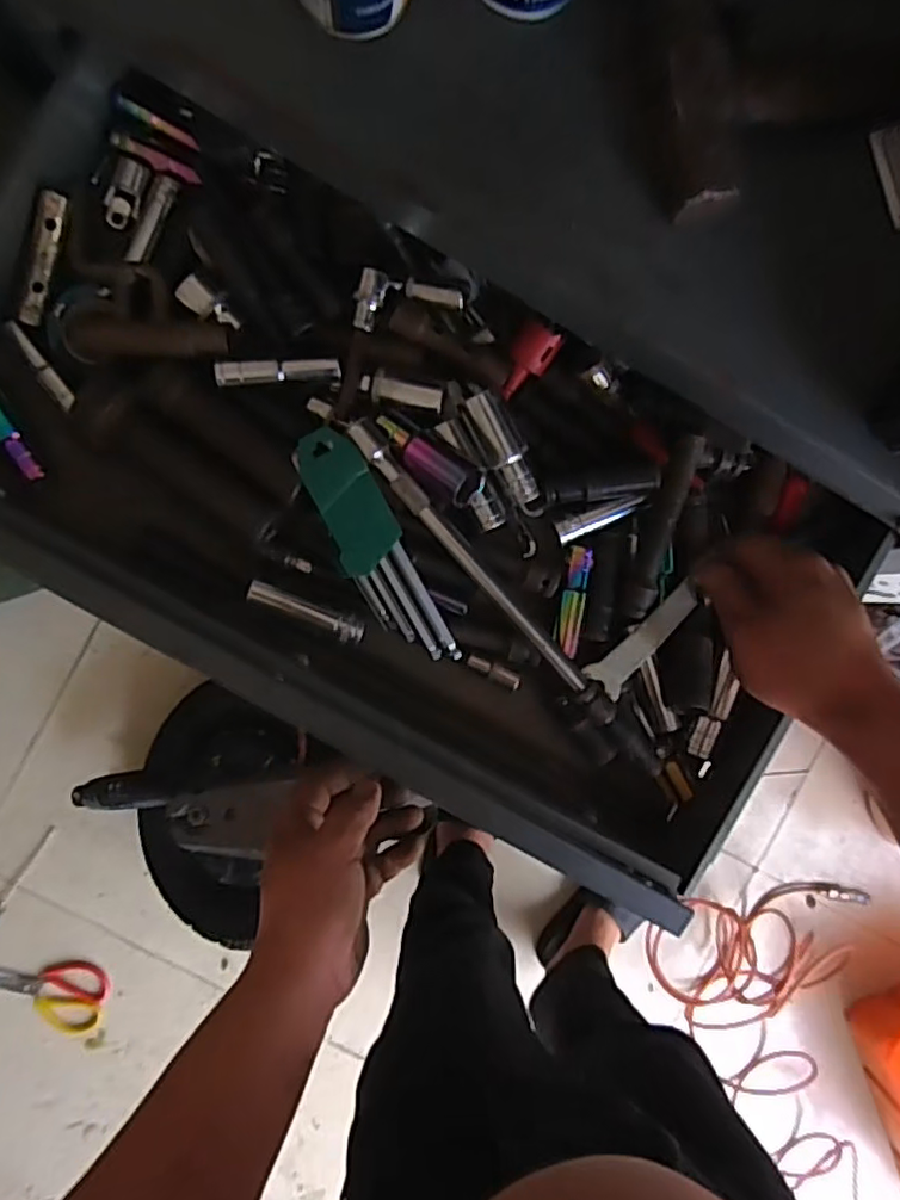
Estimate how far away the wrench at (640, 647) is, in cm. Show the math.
Edge pixels: (694, 590), (600, 684)
Real span parallel to the image plane ~ 9.1 cm
Apparent span = sqrt((694 - 600)**2 + (684 - 590)**2) = 133 px
Focal length ~ 730 px
Depth = focal length * real span / apparent span = 730 * 9.1 / 133 = 49.9 cm
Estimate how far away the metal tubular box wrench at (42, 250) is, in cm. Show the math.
Edge pixels: (56, 191), (27, 326)
Real span parallel to the image plane ~ 9.1 cm
Apparent span = sqrt((56 - 27)**2 + (326 - 191)**2) = 138 px
Depth = focal length * real span / apparent span = 730 * 9.1 / 138 = 48.1 cm
